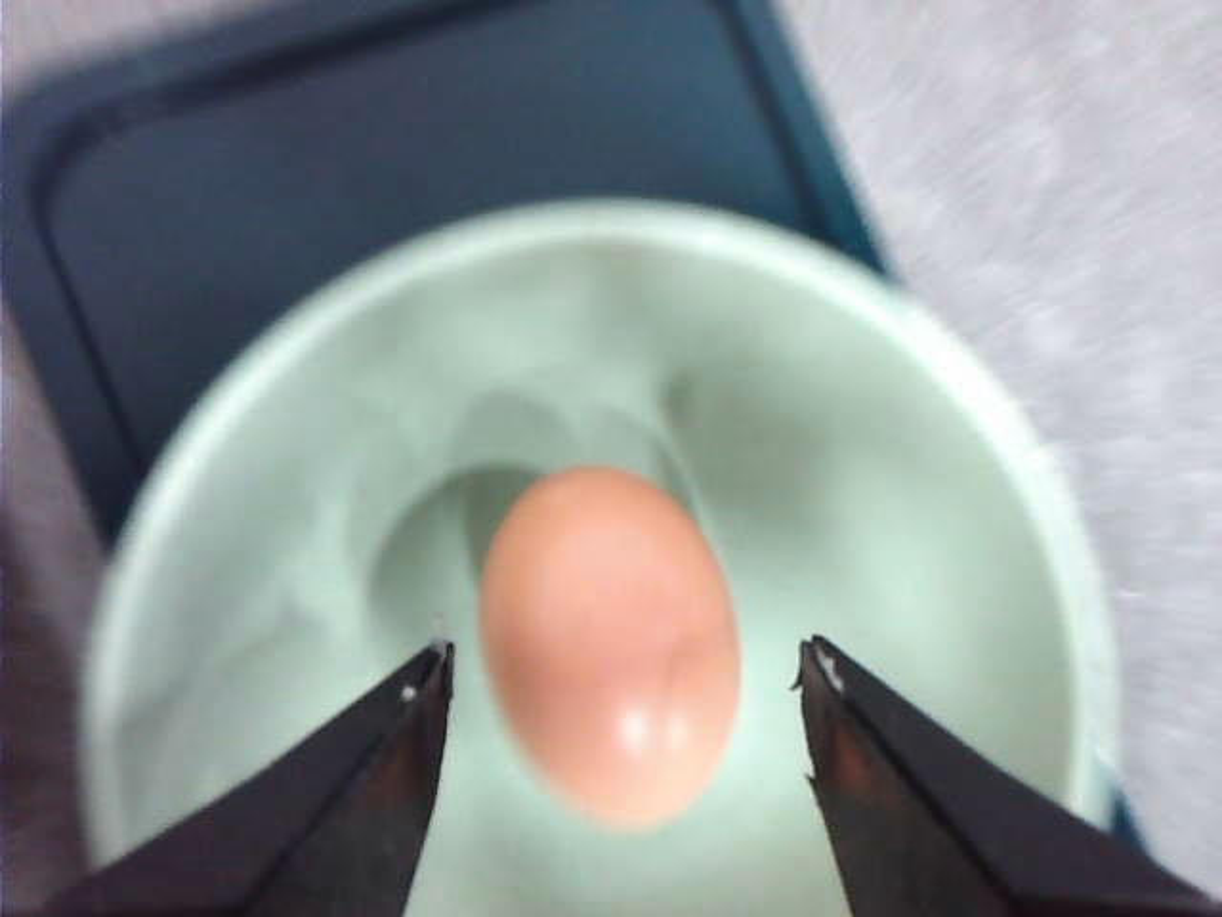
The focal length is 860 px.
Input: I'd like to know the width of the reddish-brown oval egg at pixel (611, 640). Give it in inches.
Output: I'd put it at 1.7in.
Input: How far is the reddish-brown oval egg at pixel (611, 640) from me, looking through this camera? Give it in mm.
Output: Maybe 137mm.
